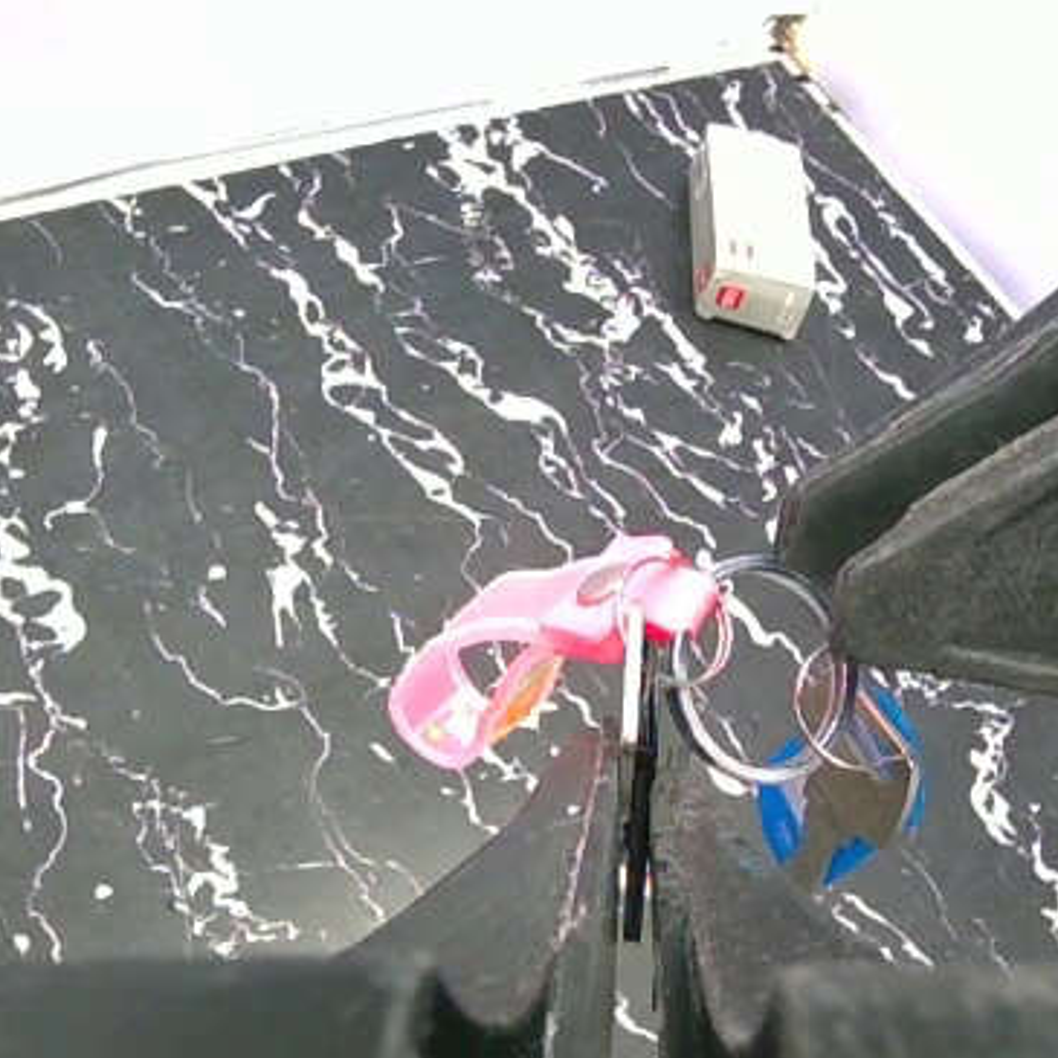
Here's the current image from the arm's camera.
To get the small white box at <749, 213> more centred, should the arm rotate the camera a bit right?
Yes.
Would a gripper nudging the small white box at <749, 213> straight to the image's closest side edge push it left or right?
Right.
